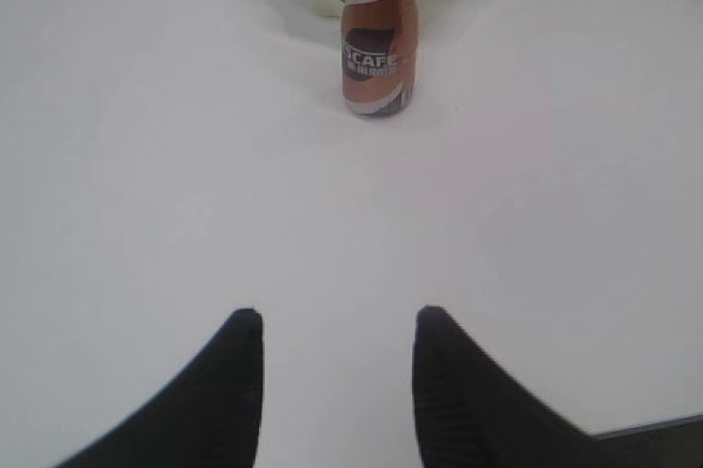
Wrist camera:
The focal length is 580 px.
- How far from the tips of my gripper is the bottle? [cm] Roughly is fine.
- About 32 cm.
